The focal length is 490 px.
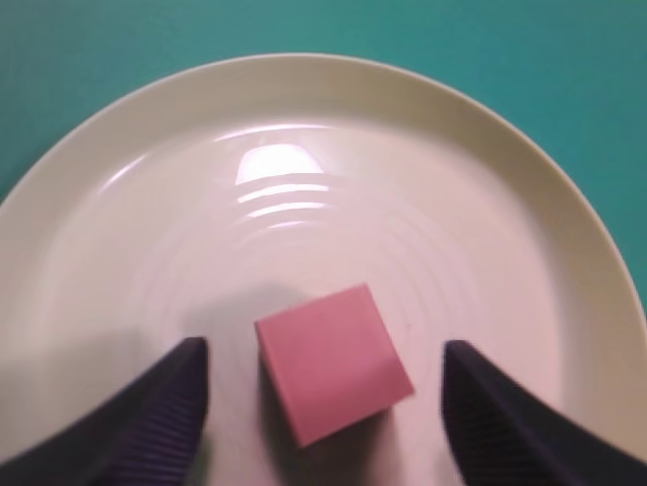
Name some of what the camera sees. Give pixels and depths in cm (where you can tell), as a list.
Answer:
- pinkish-red cube block [334, 361]
- pale cream plate [121, 232]: 16.3 cm

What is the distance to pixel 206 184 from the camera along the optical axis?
17.3 cm

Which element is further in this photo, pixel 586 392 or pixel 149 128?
pixel 149 128

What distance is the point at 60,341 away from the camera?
0.482 ft

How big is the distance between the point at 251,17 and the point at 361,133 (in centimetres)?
7.8

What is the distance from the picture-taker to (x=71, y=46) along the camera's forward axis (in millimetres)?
204

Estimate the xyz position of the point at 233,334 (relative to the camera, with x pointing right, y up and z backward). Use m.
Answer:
(-0.028, -0.033, -0.151)

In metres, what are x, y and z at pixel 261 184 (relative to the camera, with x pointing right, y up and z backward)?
(-0.023, 0.014, -0.175)

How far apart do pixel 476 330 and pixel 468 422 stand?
59mm

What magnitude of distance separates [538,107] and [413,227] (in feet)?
0.257

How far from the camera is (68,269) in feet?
0.515

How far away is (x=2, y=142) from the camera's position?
0.596 ft

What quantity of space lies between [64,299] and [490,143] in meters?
0.148

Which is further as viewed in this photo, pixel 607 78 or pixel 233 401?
pixel 607 78

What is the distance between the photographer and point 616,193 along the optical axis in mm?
186

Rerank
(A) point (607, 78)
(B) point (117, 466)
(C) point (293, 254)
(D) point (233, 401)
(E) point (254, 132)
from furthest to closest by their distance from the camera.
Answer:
(A) point (607, 78) → (E) point (254, 132) → (C) point (293, 254) → (D) point (233, 401) → (B) point (117, 466)

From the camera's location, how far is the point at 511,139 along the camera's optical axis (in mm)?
170

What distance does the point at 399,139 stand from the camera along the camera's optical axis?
0.182m
